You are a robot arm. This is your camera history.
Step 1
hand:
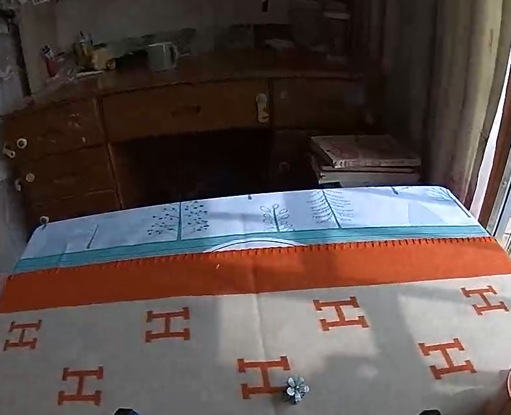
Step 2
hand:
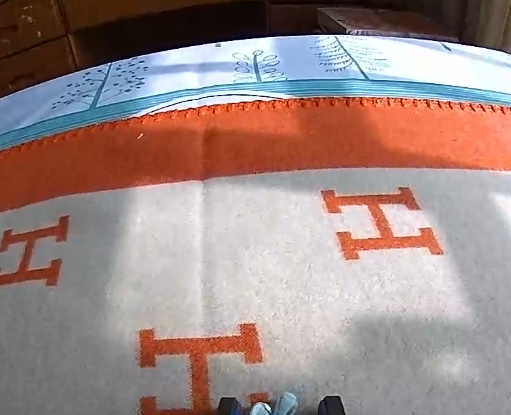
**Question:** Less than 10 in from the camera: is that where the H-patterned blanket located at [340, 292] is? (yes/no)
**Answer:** yes

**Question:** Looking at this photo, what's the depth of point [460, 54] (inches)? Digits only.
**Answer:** 13.7

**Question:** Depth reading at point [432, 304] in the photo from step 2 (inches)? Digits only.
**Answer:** 5.6

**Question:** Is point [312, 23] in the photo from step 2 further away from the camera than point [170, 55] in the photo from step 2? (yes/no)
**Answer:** yes

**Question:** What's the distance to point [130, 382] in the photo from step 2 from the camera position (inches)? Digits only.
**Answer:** 5.0

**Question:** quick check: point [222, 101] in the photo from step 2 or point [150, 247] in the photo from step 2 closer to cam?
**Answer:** point [150, 247] in the photo from step 2

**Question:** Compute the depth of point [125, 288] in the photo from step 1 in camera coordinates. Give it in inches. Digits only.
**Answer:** 17.1

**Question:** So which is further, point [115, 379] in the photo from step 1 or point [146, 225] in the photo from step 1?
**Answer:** point [146, 225] in the photo from step 1

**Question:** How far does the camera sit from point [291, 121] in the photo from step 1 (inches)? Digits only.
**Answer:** 46.4

